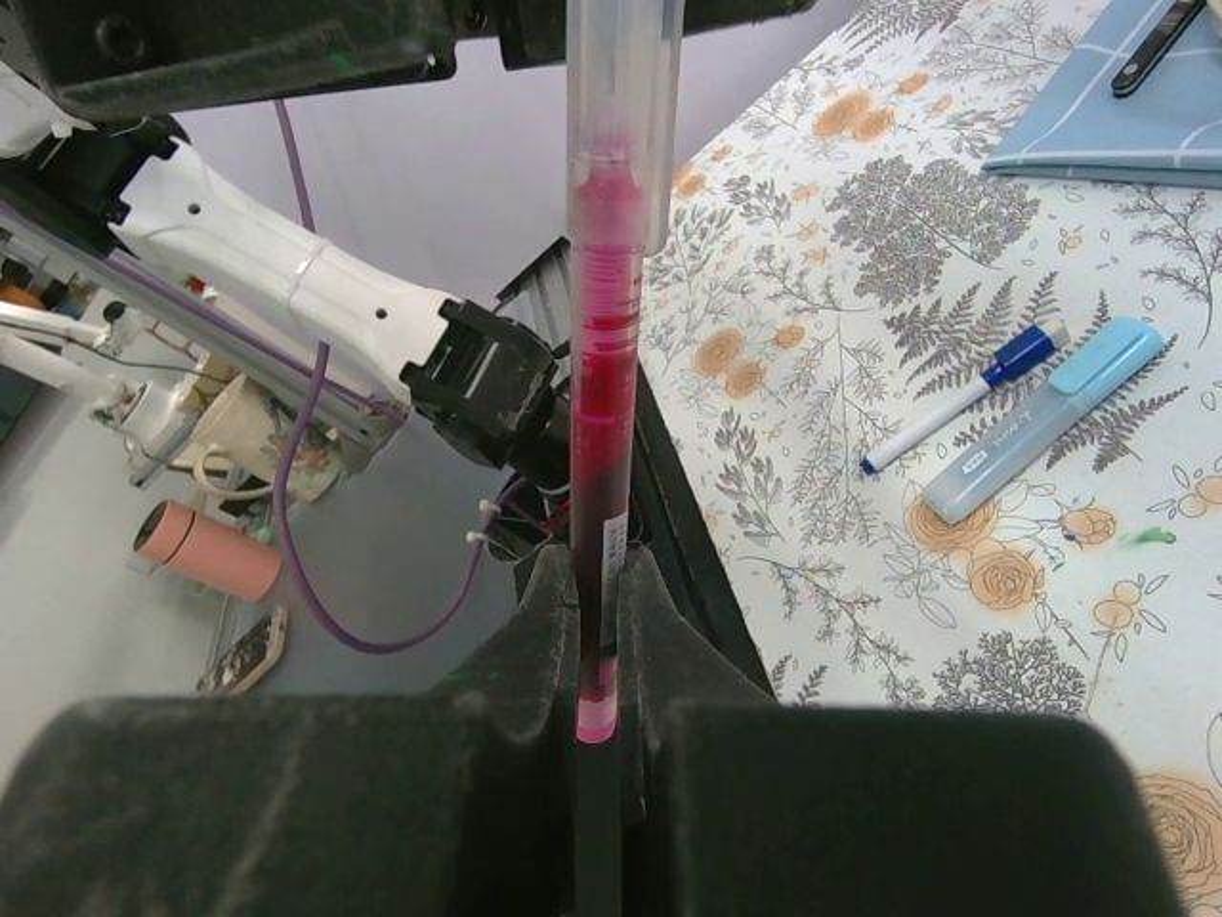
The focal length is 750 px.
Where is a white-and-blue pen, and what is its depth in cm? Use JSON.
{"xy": [1037, 342], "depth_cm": 34.8}
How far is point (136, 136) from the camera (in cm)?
42.2
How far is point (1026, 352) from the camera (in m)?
0.350
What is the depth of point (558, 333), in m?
0.688
